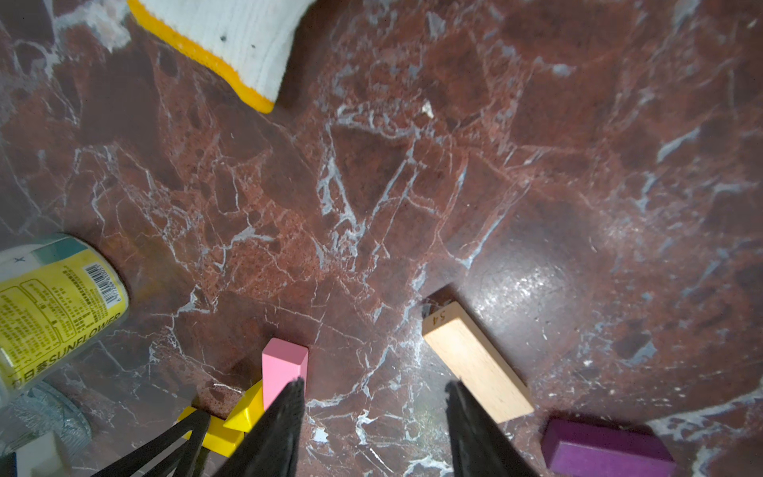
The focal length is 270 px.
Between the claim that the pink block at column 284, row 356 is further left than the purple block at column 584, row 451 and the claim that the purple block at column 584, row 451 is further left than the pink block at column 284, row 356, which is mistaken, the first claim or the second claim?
The second claim.
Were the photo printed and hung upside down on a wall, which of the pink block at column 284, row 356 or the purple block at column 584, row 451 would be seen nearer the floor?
The pink block.
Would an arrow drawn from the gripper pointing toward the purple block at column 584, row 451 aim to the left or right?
Right.
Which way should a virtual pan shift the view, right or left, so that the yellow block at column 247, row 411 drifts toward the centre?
Left.
